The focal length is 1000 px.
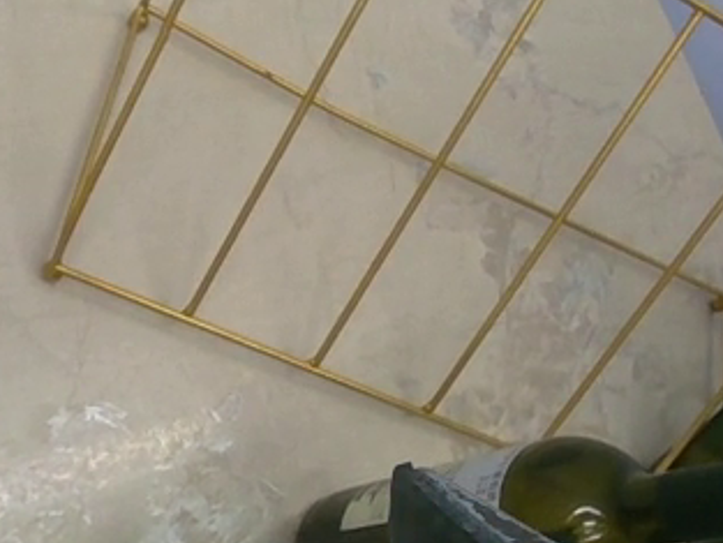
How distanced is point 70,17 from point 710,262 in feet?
1.768

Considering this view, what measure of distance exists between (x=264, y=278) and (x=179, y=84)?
0.449 feet

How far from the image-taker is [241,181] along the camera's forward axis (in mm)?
634

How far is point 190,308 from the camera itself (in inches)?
22.88

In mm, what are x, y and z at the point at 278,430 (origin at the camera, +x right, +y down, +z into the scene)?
(-51, 95, 589)

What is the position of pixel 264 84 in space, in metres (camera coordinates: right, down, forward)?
(-0.067, -0.125, 0.671)

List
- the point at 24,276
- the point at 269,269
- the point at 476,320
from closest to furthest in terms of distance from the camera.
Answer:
the point at 24,276, the point at 269,269, the point at 476,320

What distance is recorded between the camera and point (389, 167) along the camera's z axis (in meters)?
0.707

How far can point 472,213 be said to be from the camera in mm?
735

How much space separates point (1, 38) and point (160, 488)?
0.930 feet

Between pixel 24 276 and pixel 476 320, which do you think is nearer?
pixel 24 276

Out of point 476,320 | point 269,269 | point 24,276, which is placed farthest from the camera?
point 476,320

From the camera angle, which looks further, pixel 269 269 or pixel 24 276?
pixel 269 269

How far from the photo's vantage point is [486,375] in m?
0.693

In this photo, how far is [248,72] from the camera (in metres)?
0.666

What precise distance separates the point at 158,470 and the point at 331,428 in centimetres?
11.9

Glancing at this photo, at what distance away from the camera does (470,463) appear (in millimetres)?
470

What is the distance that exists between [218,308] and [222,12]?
21.1 centimetres

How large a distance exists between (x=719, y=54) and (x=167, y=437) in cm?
62.4

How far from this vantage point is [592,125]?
0.837m

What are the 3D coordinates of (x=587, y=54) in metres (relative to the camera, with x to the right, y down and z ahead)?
(0.176, -0.175, 0.867)

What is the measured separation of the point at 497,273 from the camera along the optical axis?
2.391 feet
